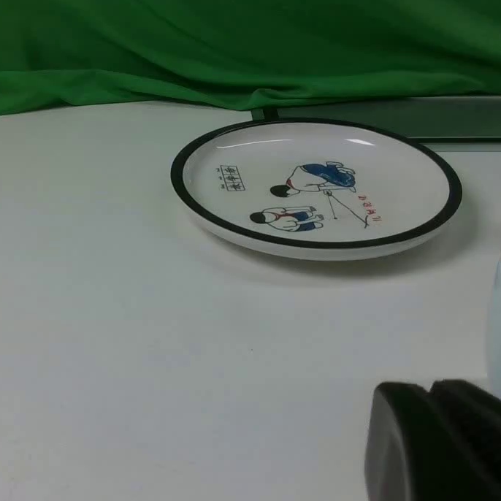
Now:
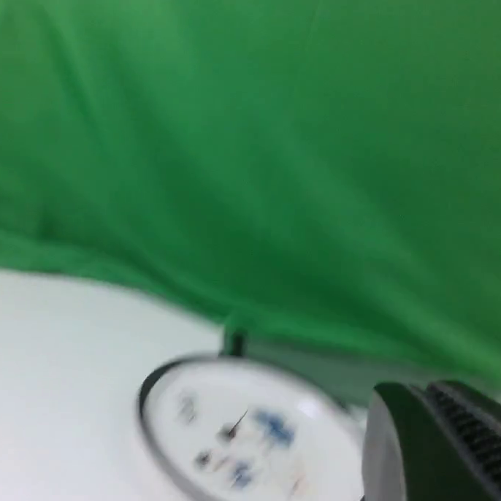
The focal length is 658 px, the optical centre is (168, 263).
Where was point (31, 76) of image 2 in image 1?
out of view
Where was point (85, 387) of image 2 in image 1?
[114, 186]
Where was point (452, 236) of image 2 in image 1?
out of view
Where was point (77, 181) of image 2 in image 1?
[53, 6]
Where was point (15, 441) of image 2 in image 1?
[51, 243]
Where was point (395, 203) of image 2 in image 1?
out of view
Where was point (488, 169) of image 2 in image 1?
out of view
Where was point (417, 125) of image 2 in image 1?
out of view
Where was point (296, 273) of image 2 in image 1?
[319, 39]
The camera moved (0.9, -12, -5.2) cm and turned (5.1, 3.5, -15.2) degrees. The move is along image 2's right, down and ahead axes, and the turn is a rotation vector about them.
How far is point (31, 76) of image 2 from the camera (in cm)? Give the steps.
In image 1: out of view, so can't triangulate
Estimated depth ≈ 62.4 cm
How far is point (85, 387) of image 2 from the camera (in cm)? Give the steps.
In image 1: (114, 186)
Lens distortion: small
With the camera's turn undone = (114, 186) rotated by (-5.1, -3.5, 15.2) degrees = (89, 227)
Parallax in y = 227 - 387 = -160 px
Pixels from centre = 227 - 263 = -36 px
Depth = (focal length * move down - pixels from centre * move ahead) / parallax = (658 * (-12) - (-36) * (-5.2)) / (-160) = (-7896 - 187.2) / (-160) = -8083.2 / (-160) = 50.5 cm
